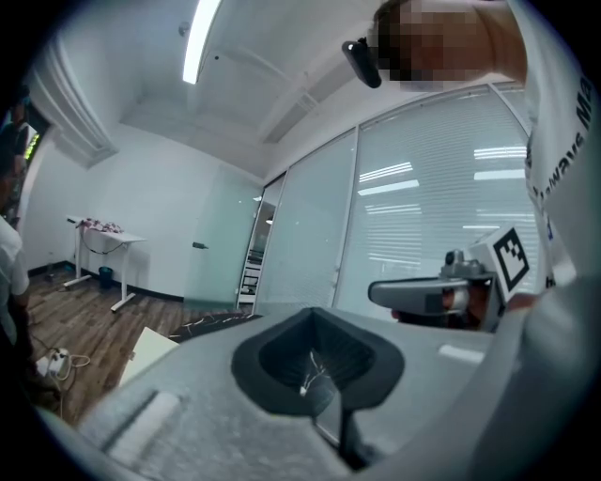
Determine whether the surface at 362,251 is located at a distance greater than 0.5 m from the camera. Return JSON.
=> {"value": true}
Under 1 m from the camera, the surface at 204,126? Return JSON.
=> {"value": false}
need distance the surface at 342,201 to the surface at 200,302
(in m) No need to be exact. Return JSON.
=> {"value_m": 2.3}
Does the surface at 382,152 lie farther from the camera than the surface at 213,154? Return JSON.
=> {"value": false}
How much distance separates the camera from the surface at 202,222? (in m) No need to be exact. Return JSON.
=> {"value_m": 1.8}
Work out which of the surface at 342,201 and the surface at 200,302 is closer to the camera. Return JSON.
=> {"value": "surface at 342,201"}
